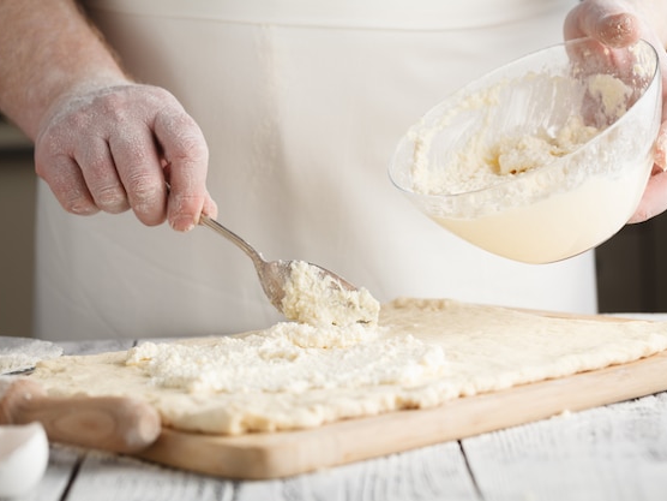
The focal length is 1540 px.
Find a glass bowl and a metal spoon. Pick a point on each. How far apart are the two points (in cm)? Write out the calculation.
Glass bowl: at (538, 151), depth ≈ 89.6 cm
Metal spoon: at (271, 268), depth ≈ 91.6 cm
Offset across the image ≈ 17.0 cm
Depth offset = 91.6 − 89.6 = 2.0 cm
Straight-line distance = √(offset across the image² + depth offset²) = √(17.0² + 2.0²) = 17.1 cm
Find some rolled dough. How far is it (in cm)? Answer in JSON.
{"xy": [356, 367], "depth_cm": 77.0}
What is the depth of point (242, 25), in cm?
101.8
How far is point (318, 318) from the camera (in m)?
0.901
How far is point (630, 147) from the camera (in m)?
0.840
